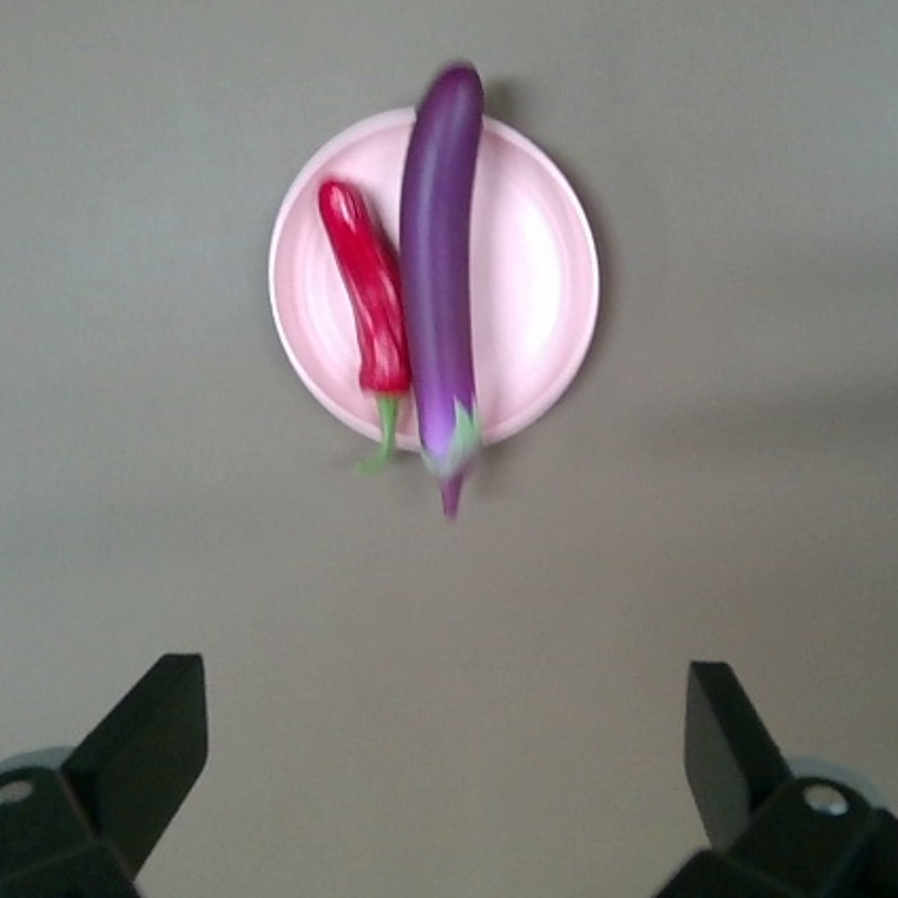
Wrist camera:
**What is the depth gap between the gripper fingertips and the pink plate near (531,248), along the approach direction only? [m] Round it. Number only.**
0.34

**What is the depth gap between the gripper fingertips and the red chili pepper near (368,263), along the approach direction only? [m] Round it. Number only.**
0.32

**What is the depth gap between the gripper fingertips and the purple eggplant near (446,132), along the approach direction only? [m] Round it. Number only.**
0.27

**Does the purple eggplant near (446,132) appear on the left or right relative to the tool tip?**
left

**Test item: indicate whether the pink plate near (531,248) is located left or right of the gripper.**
right

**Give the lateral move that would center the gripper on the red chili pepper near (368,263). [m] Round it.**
left 0.07

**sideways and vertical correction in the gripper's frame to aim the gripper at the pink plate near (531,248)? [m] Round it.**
right 0.03; up 0.12

